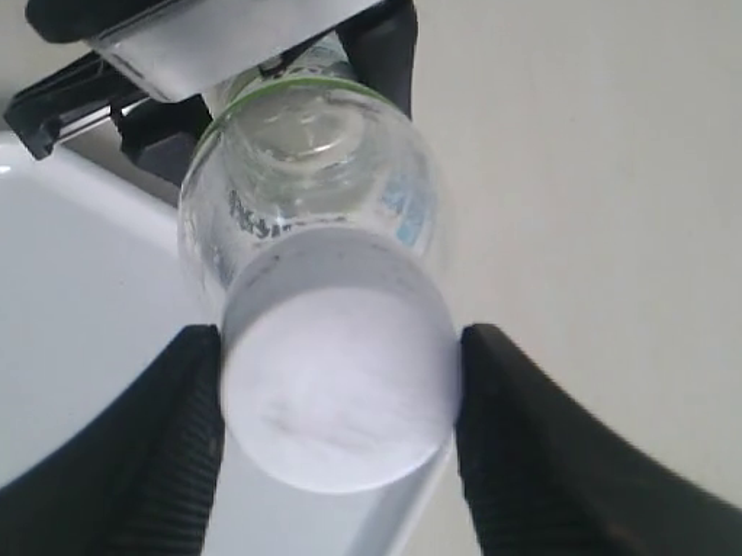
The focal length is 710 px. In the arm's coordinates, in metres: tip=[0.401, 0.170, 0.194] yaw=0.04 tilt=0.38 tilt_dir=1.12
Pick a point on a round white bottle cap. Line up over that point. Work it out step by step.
Round white bottle cap: at (336, 383)
Spot straight below the gripper: (241, 241)
Gap right in the picture ~ -0.006 m, ignoring height (the point only appears right of the landing spot because of the viewpoint)
Gap up in the picture ~ 0.006 m, ignoring height (the point only appears below the landing spot because of the viewpoint)
Picture right, in the arm's axes = (cos(yaw), sin(yaw)) = (cos(0.04), sin(0.04)) = (0.999, 0.040)
Picture up, in the arm's axes = (-sin(yaw), cos(yaw)) = (-0.040, 0.999)
Move = gap right * picture right + gap up * picture up = -0.006 * (0.999, 0.040) + 0.006 * (-0.040, 0.999) = (-0.006, 0.006) m
Goal = tip + move = (0.401, 0.170) + (-0.006, 0.006) = (0.395, 0.176) m
Length of the move = sqrt((-0.006)**2 + 0.006**2) = 0.008 m
Lined up before moving (within 0.02 m)? 0.008 < 0.02, so yes
